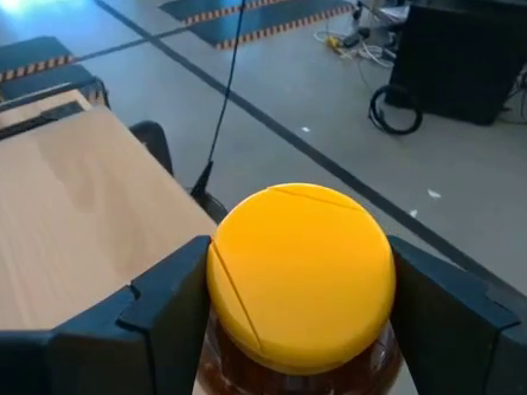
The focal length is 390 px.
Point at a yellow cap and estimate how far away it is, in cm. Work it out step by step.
Pixel: (302, 272)
Edge pixels: (259, 192), (344, 362)
Size in pixels = √((344 - 259)² + (362 - 192)²) = 190 px
Real size ≈ 4.4 cm
Depth = focal length · real size / size in pixels = 390 · 4.4 / 190 = 9.0 cm
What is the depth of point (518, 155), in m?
1.902
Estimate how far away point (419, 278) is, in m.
0.082
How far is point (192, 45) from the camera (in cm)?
269.0
